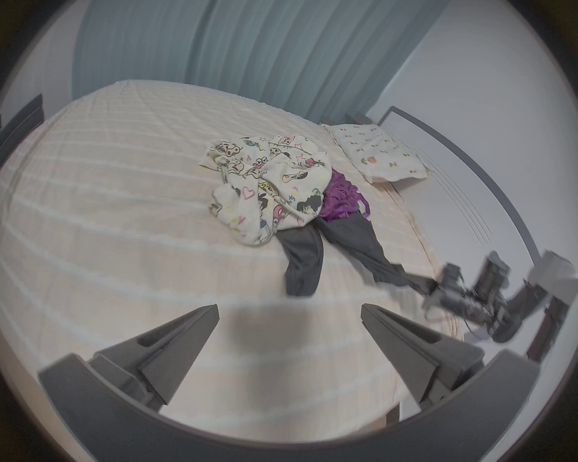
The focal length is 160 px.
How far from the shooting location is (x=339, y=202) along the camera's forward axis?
31.1 centimetres

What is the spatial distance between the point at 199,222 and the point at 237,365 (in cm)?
22.1

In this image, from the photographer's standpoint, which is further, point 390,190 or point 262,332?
point 390,190

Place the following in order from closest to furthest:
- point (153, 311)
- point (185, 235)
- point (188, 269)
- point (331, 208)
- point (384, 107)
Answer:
point (153, 311) < point (188, 269) < point (185, 235) < point (331, 208) < point (384, 107)

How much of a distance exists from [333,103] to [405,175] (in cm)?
106.3

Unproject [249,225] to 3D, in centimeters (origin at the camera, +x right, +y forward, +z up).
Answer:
(-5.7, 22.5, 0.8)

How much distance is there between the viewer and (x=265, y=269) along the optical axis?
0.247 meters

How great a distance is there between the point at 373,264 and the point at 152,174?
49.1 cm

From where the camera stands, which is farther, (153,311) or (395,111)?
(395,111)

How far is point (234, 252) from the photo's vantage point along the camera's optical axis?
0.241 m

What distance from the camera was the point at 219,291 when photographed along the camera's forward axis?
200 mm

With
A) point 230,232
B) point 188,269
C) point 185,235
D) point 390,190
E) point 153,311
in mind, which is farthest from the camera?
point 390,190

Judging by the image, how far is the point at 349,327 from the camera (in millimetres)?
243

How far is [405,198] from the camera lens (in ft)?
2.471

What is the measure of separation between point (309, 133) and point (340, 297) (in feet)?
2.713

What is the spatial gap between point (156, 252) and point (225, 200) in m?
0.135

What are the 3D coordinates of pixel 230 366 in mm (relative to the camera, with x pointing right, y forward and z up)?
(-71, 148, -168)

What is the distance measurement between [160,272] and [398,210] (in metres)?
0.906

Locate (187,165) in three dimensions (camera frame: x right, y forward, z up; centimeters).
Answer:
(-22.5, 29.9, 14.7)

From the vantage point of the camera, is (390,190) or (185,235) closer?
(185,235)

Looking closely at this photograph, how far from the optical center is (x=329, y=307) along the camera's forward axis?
0.827 ft

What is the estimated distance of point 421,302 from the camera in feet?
1.221

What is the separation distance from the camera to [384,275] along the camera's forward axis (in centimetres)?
28.0
